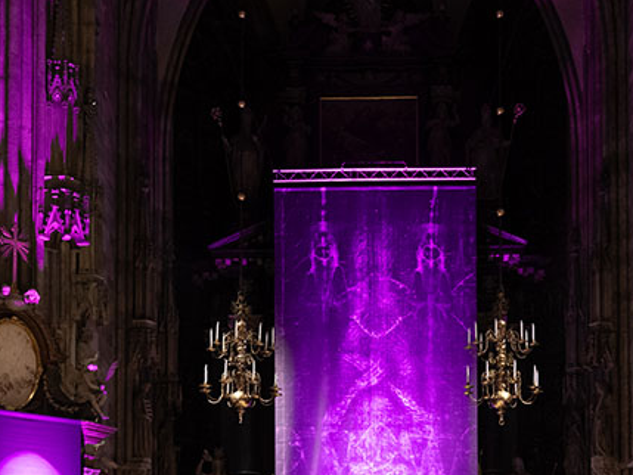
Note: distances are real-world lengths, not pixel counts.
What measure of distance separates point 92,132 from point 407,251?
9.43 metres

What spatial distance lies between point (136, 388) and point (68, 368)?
9.42 m

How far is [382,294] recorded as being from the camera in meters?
37.4

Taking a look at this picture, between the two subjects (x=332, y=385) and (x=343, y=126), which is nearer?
(x=332, y=385)

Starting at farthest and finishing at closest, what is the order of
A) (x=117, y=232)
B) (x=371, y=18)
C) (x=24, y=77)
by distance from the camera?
1. (x=371, y=18)
2. (x=117, y=232)
3. (x=24, y=77)

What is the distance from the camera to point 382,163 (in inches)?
1626

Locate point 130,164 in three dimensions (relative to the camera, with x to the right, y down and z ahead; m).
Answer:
(-3.37, -1.32, 36.47)

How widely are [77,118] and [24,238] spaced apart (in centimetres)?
364

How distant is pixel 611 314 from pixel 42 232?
521 inches

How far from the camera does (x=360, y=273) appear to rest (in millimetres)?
37394

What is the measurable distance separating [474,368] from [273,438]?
6324 millimetres

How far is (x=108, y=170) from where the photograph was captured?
1356 inches

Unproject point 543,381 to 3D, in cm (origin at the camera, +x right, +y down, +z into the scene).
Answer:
(479, 303, 4228)

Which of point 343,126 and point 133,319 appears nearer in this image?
point 133,319

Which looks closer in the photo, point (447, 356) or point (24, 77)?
point (24, 77)

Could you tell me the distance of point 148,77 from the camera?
129 feet

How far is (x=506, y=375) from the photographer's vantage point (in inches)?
1124

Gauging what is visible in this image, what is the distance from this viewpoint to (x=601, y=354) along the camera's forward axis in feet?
117

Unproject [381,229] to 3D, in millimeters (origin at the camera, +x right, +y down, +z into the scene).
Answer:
(1213, -151, 37564)

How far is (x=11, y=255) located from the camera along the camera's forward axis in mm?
25082

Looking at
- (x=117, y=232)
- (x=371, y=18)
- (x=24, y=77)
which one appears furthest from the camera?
(x=371, y=18)

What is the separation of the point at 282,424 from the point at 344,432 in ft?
3.78

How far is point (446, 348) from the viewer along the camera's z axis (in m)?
37.1
